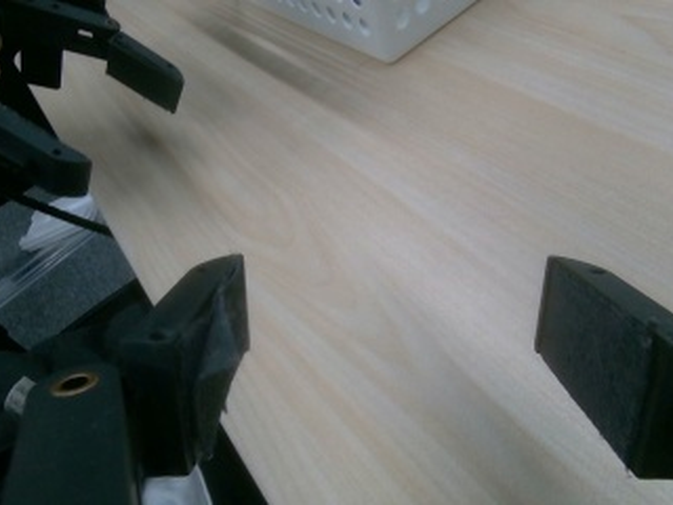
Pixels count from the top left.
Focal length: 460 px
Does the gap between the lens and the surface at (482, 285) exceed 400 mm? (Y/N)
N

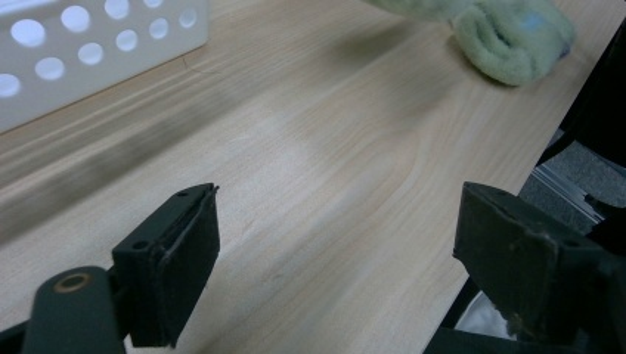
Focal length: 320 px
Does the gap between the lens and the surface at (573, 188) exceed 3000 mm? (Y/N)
N

